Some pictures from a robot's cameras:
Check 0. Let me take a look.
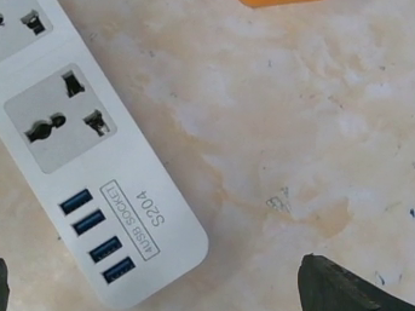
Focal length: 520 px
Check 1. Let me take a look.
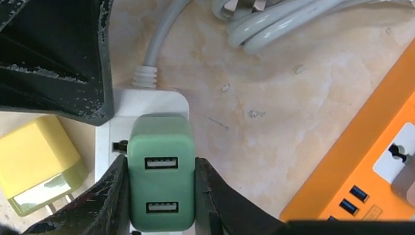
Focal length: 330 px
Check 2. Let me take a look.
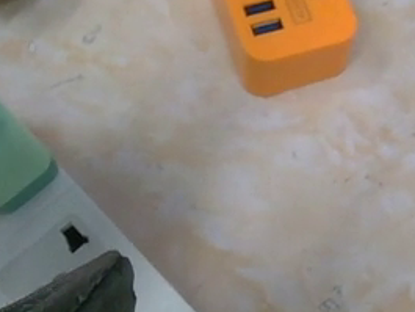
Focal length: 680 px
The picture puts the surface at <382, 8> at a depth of 30.7 cm.
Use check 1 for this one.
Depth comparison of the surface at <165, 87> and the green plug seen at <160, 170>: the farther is the surface at <165, 87>.
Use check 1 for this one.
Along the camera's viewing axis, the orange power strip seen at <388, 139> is 19.4 cm out.
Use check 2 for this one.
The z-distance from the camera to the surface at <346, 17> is 27.1 cm.
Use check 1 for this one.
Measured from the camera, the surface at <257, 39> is 16.5 cm away.
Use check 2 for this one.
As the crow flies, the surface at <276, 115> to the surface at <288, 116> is 0.5 cm.
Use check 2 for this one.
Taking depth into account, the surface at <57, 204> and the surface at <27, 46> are 8.8 cm apart.
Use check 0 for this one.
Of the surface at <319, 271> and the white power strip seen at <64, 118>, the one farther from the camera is the white power strip seen at <64, 118>.
